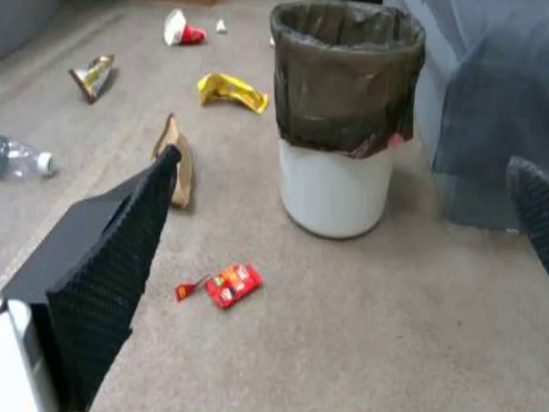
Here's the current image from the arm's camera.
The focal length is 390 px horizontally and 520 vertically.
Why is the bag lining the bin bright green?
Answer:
It's dark and see-through, not green.
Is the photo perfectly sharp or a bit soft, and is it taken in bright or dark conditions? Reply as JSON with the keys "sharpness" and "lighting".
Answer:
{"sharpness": "a bit soft", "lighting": "bright"}
Could you figure out which of the spot at pixel (205, 397) and the trash can seen at (340, 120) is farther away?
Answer:
The trash can seen at (340, 120), I'd say.
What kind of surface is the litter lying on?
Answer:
A plain greyish-beige floor
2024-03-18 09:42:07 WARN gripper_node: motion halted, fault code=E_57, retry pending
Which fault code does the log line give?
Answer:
The log line gives the fault code E_57.
Checking: how far is the spot at pixel (205, 397) from the spot at pixel (286, 242)? Round it.
Answer:
Around 24 cm, point to point.
In three-dimensional space, how far apart are the spot at pixel (305, 31) and the trash can seen at (340, 120)? Round it.
Answer:
21 cm
Give me the range from the camera to the spot at pixel (296, 254). Round it.
Answer:
Somewhere near 63 cm.
